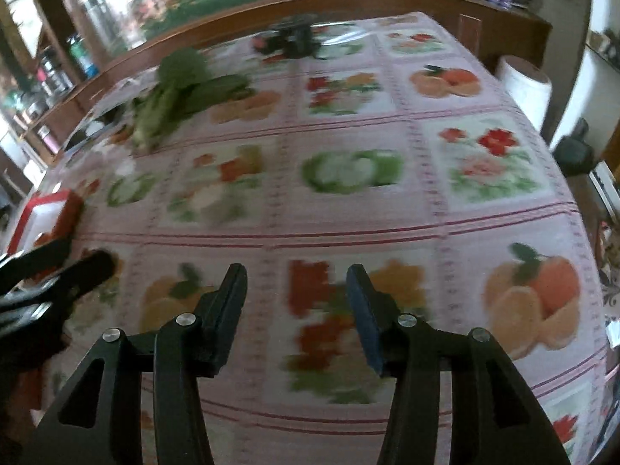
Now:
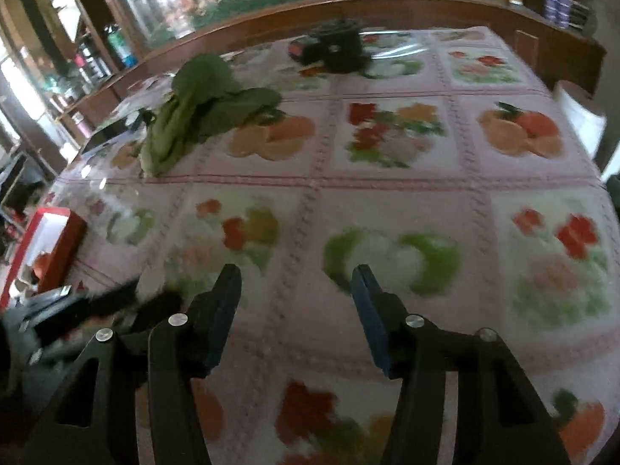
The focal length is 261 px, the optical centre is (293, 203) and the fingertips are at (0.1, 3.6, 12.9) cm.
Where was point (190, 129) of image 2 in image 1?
[177, 109]
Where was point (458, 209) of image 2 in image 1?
[397, 132]
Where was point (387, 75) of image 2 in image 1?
[335, 56]
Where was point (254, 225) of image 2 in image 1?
[244, 163]
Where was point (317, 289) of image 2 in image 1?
[300, 194]
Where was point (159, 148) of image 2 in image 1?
[153, 124]
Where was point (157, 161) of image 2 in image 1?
[151, 134]
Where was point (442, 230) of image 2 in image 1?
[386, 146]
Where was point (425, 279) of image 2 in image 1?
[377, 176]
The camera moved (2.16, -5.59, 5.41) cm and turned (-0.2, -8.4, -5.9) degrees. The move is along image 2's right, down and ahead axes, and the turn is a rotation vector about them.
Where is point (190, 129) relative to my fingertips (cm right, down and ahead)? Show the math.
Same point in image 1: (177, 109)
Lens distortion: too large to triangulate
Estimated depth ≈ 28.3 cm
Right of the camera ≈ -12.2 cm
Down from the camera ≈ -8.7 cm
From the fingertips = (right, down, depth) - fingertips = (-12.2, -8.7, 28.3) - (0.1, 3.6, 12.9) = (-12.3, -12.3, 15.4) cm
Between the fingers? no
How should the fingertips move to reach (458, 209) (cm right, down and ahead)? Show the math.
Same point in image 1: (397, 132)
Lens distortion: too large to triangulate
Estimated depth ≈ 14.5 cm
Right of the camera ≈ 10.7 cm
Down from the camera ≈ 0.4 cm
From the fingertips = (right, down, depth) - fingertips = (10.7, 0.4, 14.5) - (0.1, 3.6, 12.9) = (10.6, -3.2, 1.6) cm
Between the fingers? no
